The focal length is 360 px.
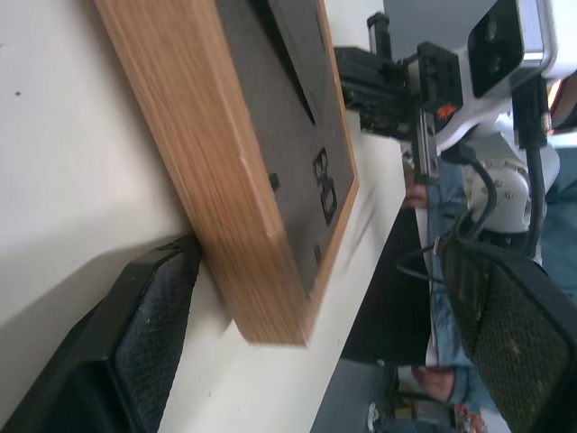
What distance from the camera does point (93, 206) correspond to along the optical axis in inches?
3.12

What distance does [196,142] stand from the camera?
0.266 ft

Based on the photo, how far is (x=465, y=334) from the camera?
0.08 m

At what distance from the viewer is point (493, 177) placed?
0.27 meters

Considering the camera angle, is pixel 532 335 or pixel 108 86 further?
pixel 108 86

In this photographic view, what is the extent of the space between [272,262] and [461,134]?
0.19m

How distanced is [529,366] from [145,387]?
0.07 metres

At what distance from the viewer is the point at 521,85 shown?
17.3 centimetres

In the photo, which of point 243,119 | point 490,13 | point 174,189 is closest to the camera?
point 243,119

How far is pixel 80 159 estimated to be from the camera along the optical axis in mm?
77

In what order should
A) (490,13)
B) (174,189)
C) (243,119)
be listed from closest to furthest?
(243,119) → (174,189) → (490,13)

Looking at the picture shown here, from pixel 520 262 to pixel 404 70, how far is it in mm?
168

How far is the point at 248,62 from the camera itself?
0.09 meters

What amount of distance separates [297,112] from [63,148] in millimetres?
68

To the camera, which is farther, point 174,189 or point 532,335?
point 174,189

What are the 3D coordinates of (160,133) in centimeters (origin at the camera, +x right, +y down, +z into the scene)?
(-3.0, -2.0, 8.2)

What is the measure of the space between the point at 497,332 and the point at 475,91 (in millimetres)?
165

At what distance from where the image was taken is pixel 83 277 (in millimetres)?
77

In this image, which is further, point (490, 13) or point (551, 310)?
point (490, 13)

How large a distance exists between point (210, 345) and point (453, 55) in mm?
198

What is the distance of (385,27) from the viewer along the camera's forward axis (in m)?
0.22

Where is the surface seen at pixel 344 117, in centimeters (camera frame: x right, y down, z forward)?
(2.9, -5.1, 18.2)

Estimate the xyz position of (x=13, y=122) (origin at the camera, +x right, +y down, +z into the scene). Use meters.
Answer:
(-0.051, -0.018, 0.066)
